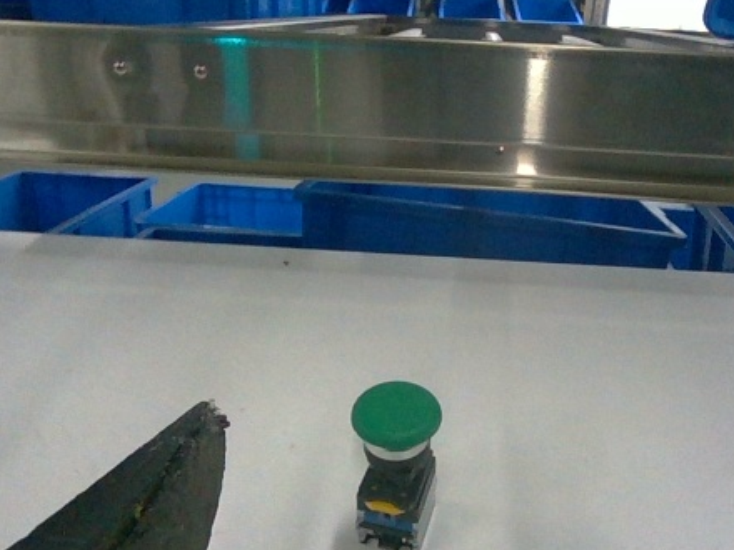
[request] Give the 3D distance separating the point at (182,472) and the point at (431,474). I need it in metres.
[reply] Roughly 0.230 m in a straight line.
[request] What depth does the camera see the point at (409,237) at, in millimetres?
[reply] Close to 834 mm.
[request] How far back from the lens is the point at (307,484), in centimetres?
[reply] Close to 34.5 cm.
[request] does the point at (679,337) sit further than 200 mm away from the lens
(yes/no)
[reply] yes
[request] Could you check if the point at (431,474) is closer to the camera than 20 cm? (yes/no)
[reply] no
